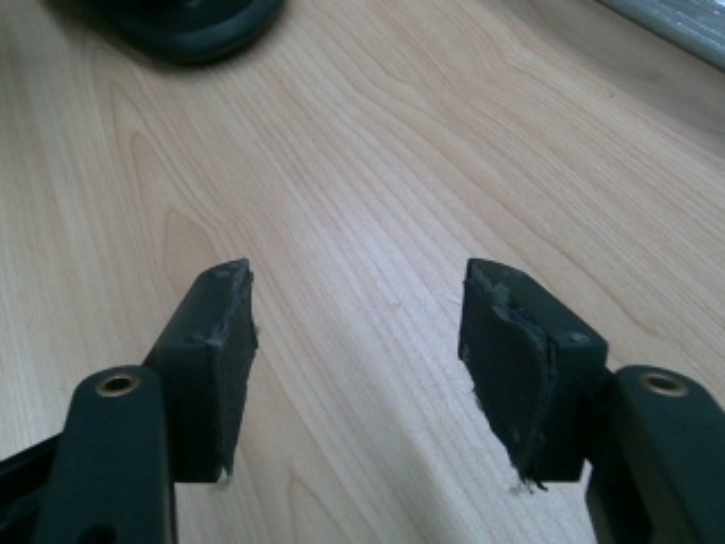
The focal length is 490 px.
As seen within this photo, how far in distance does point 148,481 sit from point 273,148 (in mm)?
195

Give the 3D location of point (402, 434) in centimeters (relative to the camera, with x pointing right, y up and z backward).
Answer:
(1.2, -5.2, -16.1)

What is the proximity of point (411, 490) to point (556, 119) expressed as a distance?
17.0 centimetres

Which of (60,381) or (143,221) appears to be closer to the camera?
(60,381)

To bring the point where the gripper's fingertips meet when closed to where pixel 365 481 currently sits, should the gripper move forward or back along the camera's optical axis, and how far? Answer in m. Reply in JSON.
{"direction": "forward", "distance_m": 0.042}

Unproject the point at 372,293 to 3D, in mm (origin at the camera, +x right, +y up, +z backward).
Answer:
(3, -8, -187)

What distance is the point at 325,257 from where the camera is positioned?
0.197 metres

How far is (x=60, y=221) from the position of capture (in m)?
0.216

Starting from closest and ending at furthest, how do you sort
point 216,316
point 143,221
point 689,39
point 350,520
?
point 216,316, point 350,520, point 143,221, point 689,39

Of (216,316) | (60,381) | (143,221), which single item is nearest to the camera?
(216,316)

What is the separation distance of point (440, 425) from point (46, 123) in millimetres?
251

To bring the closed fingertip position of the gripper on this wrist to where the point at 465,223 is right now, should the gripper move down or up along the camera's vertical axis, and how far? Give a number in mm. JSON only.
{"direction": "up", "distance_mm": 28}

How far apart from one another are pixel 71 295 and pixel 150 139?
0.294 ft

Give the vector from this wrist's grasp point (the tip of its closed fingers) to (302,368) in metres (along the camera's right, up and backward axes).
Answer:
(-0.020, -0.026, -0.061)

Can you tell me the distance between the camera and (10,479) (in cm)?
6.1

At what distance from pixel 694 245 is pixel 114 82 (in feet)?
0.939

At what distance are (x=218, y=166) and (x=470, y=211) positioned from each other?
0.116 meters

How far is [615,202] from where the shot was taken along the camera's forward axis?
0.662 ft

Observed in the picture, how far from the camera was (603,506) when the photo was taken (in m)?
0.073

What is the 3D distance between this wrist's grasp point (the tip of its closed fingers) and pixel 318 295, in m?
0.077

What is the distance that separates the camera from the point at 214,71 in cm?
26.2

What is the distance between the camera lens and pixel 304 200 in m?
0.212

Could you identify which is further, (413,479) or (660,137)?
(660,137)

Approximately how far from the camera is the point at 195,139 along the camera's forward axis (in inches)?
9.29

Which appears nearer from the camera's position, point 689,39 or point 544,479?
point 544,479

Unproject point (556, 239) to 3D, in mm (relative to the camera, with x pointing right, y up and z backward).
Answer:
(73, 13, -195)

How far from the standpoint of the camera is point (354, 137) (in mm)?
229
